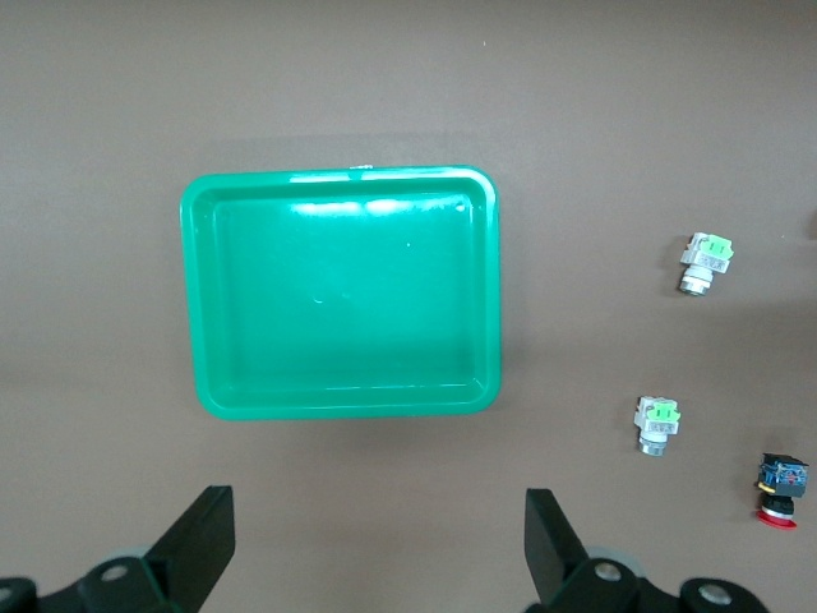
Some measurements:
To line the gripper up with the green tray at (x=344, y=307) in its own frame, it must move 33 mm up.
The distance between the lens and the green tray at (x=344, y=307) is 555 mm.
The left/right displacement of the green tray at (x=344, y=307) relative to the tool tip is 67 mm to the left.
